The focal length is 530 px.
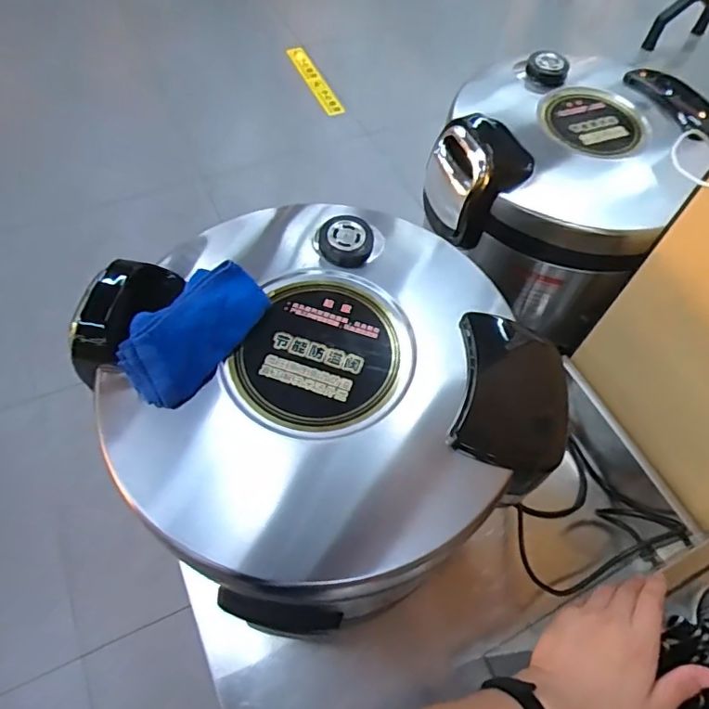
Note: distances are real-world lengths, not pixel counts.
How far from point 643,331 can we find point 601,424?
0.205 metres

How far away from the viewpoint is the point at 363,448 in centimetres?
94.0

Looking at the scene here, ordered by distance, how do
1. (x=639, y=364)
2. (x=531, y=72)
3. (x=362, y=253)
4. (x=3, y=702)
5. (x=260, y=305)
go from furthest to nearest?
(x=3, y=702)
(x=531, y=72)
(x=639, y=364)
(x=362, y=253)
(x=260, y=305)

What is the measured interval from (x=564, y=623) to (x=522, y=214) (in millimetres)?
492

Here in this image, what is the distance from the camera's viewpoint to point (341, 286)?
57.6 centimetres

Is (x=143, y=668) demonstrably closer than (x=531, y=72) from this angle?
No

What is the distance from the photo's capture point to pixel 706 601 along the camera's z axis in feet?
1.790

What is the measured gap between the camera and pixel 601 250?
28.56 inches

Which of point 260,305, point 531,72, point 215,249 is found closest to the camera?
point 260,305

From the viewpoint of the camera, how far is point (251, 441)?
83.2 centimetres

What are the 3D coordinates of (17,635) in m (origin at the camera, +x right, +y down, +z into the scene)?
(-0.827, 0.688, 1.306)

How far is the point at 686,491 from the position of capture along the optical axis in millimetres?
721

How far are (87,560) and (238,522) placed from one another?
75.7 cm

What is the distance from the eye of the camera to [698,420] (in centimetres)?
67.9

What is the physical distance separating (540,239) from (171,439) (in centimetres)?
65.3

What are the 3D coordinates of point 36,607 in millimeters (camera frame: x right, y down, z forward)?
(-790, 629, 1324)

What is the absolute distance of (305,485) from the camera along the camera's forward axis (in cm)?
89.7

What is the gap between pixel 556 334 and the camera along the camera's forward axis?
876 mm

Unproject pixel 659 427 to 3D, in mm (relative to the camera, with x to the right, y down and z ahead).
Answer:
(426, 102, 744)

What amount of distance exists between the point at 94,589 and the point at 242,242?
0.969m

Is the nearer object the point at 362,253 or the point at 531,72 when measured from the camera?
the point at 362,253

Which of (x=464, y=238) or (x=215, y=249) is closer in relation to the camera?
(x=464, y=238)

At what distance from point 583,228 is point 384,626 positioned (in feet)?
1.970
